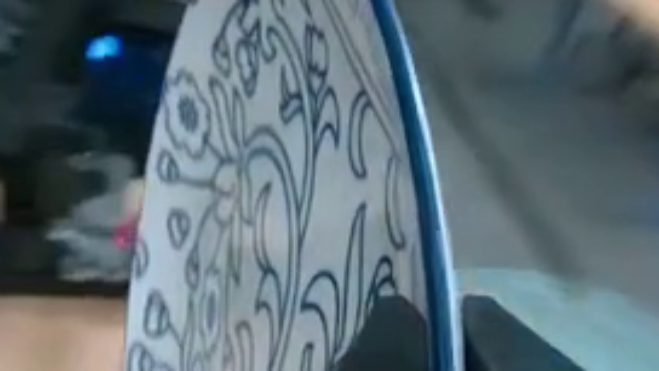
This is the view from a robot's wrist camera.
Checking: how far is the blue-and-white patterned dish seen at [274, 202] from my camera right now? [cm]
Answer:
About 17.5 cm.
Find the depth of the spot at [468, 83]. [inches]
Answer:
About 145.4 in from the camera.
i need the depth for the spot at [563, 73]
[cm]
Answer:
Approximately 409.0 cm.
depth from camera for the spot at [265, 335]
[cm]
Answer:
I'd estimate 17.5 cm.
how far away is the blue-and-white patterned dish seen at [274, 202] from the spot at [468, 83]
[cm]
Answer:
About 361.4 cm, straight-line.
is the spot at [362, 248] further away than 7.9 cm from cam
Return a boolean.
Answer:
True
